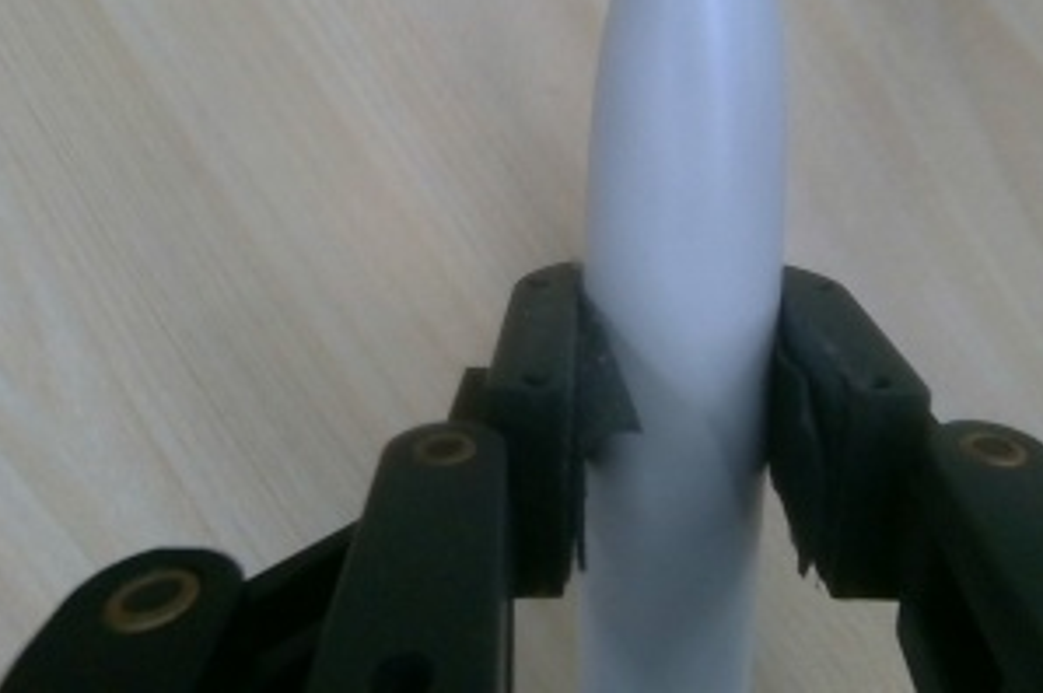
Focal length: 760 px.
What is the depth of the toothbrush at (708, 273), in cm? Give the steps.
Physical size ≈ 2.2 cm
Endpoints: (586, 272), (778, 274)
Apparent size = √((778 - 586)² + (274 - 272)²) = 192 px
Distance = focal length × physical size / apparent size = 760 × 2.2 / 192 = 8.7 cm
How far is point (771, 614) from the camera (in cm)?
15.3
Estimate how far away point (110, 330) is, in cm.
14.4
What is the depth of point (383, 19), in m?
0.151
